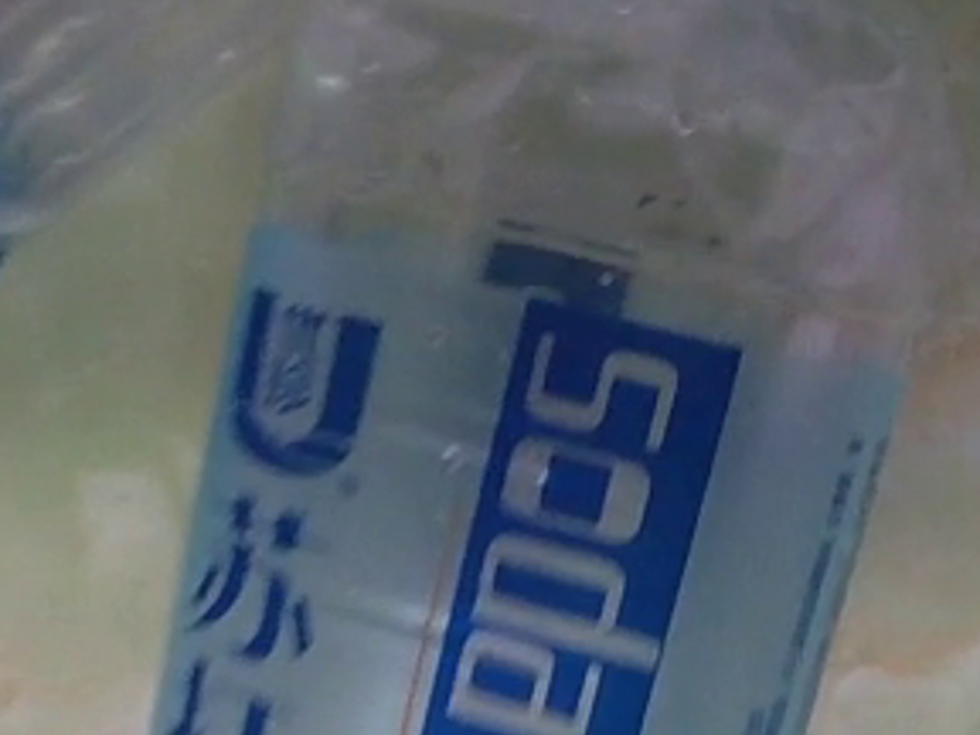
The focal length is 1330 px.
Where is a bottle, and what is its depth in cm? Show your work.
Pixel: (610, 229)
Opposite edges: (228, 368), (865, 515)
Size in pixels = sqrt((865 - 228)**2 + (515 - 368)**2) = 654 px
Physical size ~ 5.1 cm
Distance = focal length * physical size / size in pixels = 1330 * 5.1 / 654 = 10.4 cm
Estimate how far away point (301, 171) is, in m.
0.105
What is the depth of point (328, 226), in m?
0.102
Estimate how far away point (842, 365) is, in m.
0.095
